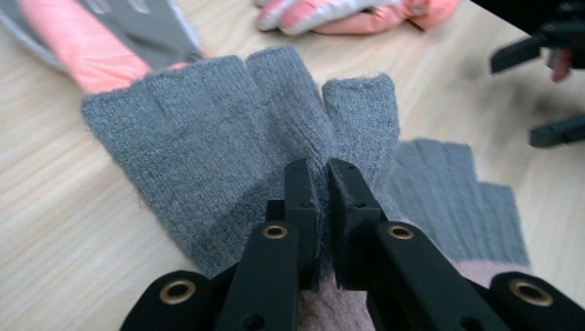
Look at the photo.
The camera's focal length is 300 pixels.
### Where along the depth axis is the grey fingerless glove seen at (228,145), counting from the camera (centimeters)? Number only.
12

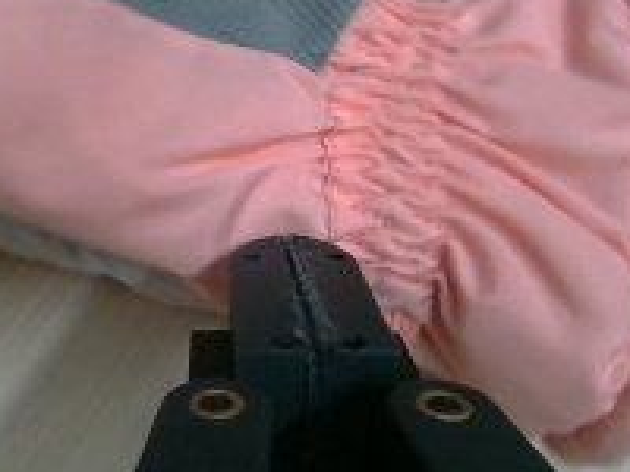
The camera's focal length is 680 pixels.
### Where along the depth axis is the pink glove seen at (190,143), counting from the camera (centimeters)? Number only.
12

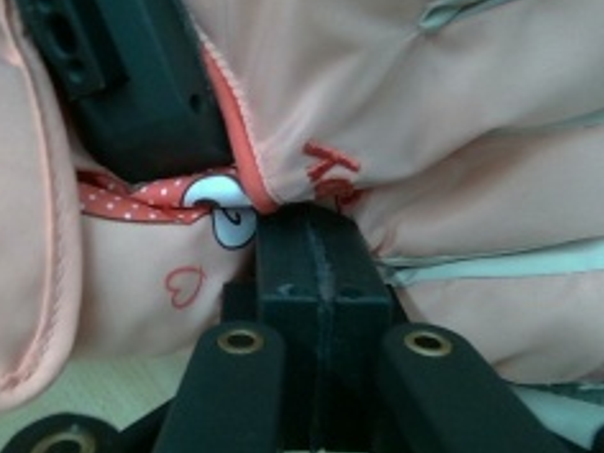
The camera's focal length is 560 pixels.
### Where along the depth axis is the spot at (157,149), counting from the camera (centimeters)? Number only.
7

